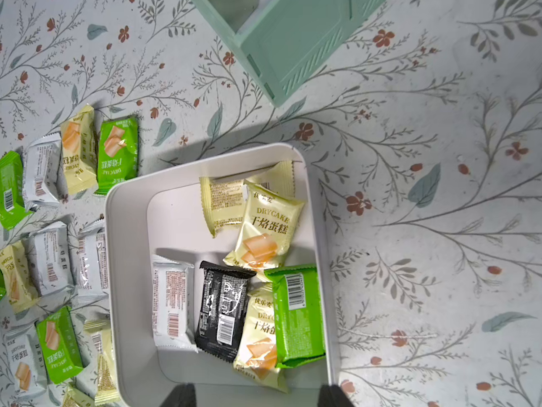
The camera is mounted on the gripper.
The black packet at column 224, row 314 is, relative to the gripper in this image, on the left.
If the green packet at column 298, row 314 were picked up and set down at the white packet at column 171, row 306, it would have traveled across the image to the left.
